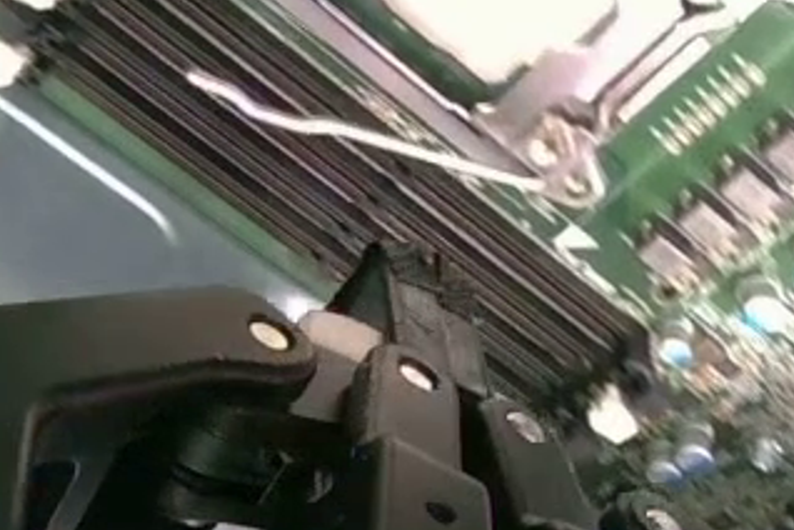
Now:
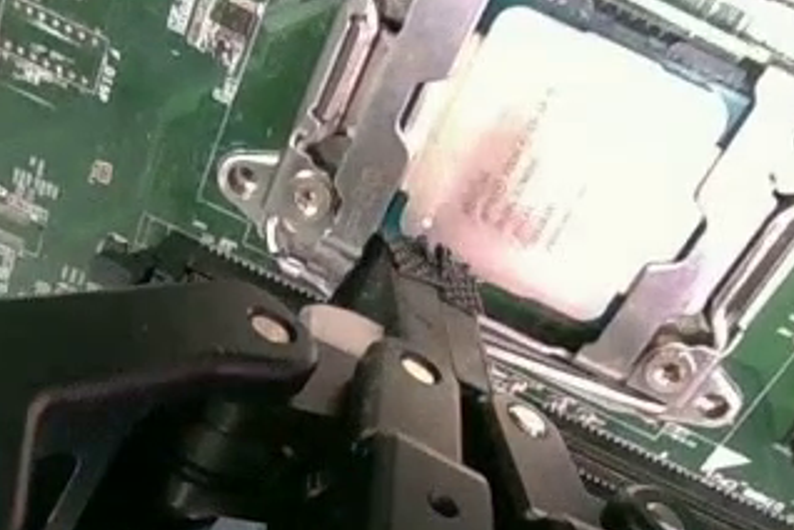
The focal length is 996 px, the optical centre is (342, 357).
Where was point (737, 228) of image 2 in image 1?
[642, 28]
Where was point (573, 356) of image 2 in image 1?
[470, 116]
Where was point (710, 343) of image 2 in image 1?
[590, 128]
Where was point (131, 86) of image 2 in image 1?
out of view
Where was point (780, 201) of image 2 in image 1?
[685, 10]
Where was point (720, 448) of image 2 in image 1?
[574, 228]
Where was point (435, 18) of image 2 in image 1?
out of view
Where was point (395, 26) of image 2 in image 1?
out of view
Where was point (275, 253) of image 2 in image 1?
out of view
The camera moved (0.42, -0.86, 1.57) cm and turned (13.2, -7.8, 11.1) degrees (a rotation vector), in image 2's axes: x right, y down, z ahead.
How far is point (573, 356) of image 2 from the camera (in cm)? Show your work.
In image 1: (470, 116)
Lens distortion: small
Without the rotation = (470, 116) rotated by (-13.2, 7.8, -11.1) degrees = (578, 313)
Parallax in y = 313 - 356 = -43 px
Pixels from centre = 313 - 357 = -44 px
Depth = (focal length * move down - pixels from centre * move ahead) / parallax = (996 * (-0.86) - (-44) * 1.57) / (-43) = (-856.56 - (-69.08)) / (-43) = -787.48 / (-43) = 18.3 cm
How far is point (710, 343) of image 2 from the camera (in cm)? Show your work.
In image 1: (590, 128)
Lens distortion: small
Without the rotation = (590, 128) rotated by (-13.2, 7.8, -11.1) degrees = (701, 299)
Parallax in y = 299 - 343 = -44 px
Pixels from centre = 299 - 357 = -58 px
Depth = (focal length * move down - pixels from centre * move ahead) / parallax = (996 * (-0.86) - (-58) * 1.57) / (-44) = (-856.56 - (-91.06)) / (-44) = -765.5 / (-44) = 17.4 cm
